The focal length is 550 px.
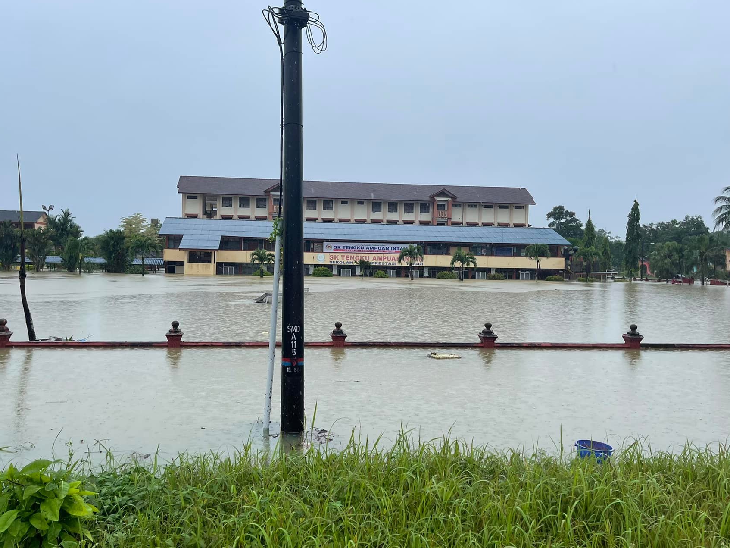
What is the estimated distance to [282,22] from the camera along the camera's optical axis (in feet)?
17.5

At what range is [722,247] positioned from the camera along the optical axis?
6148 centimetres

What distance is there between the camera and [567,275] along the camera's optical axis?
63.0 metres

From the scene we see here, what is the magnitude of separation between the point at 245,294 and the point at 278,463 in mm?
24843

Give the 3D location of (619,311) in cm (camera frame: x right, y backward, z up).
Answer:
(1041, -2290, -155)

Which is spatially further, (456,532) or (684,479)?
(684,479)

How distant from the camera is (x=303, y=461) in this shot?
4.07 metres

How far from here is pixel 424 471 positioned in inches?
152

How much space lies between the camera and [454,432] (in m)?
5.81

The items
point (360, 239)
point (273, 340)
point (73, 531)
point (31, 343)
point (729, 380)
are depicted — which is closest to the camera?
point (73, 531)

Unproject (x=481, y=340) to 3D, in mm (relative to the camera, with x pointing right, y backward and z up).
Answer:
(2490, -11899, -1427)

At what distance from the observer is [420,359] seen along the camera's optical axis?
10335mm

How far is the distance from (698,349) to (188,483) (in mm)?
11933

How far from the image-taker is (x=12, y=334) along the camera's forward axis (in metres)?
12.2

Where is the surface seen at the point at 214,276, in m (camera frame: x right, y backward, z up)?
(-14.99, -53.72, -0.21)

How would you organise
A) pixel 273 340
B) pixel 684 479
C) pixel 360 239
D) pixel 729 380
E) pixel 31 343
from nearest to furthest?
1. pixel 684 479
2. pixel 273 340
3. pixel 729 380
4. pixel 31 343
5. pixel 360 239

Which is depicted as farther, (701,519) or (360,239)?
(360,239)

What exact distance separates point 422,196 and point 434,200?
1.65 meters

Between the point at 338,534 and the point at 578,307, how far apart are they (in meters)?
23.7

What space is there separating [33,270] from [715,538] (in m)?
66.6

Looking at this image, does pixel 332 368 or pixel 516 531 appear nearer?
pixel 516 531

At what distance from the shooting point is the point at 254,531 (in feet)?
10.1

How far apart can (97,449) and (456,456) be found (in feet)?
10.9
